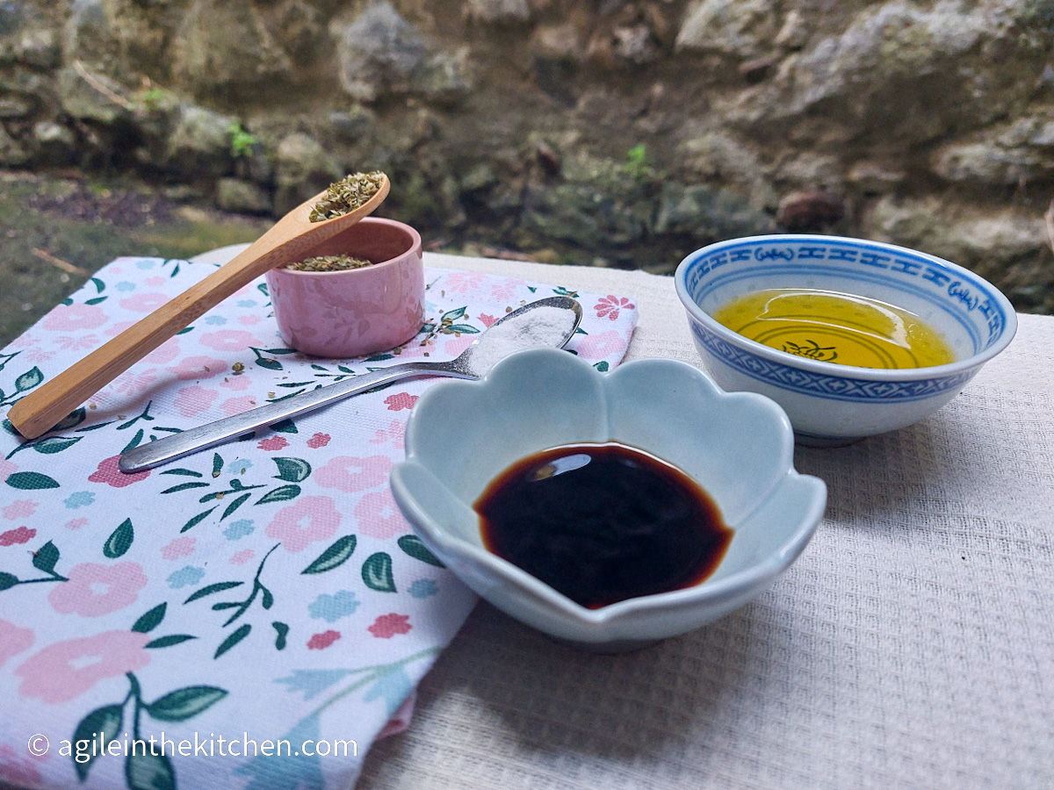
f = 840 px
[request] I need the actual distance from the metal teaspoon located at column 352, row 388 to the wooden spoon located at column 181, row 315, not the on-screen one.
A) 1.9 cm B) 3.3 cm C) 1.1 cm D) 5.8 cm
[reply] D
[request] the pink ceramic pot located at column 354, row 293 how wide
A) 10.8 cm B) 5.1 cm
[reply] B
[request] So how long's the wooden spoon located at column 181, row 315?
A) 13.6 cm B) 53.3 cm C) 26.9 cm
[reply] A
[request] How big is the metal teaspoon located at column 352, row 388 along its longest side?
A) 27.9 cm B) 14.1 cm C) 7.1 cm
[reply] B
